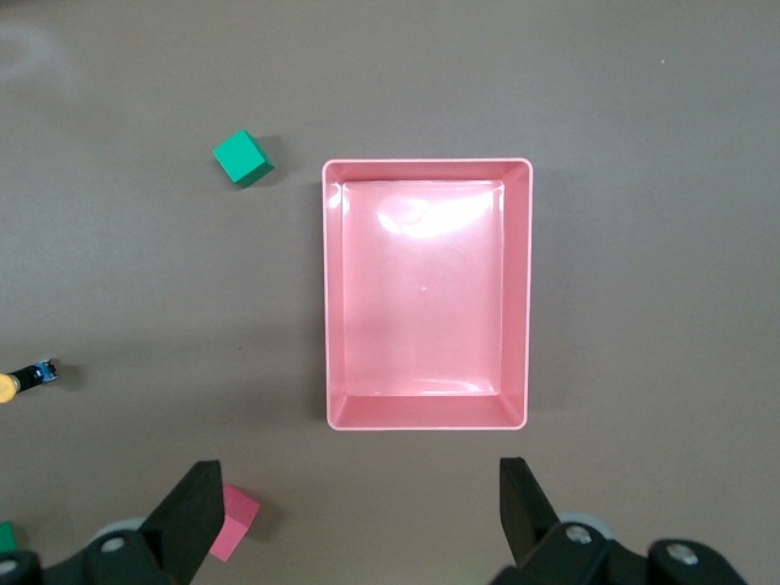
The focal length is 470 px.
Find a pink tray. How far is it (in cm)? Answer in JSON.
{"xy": [429, 237], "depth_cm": 63.8}
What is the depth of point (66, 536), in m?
0.70
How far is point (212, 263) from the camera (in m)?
0.65
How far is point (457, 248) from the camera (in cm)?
63.9
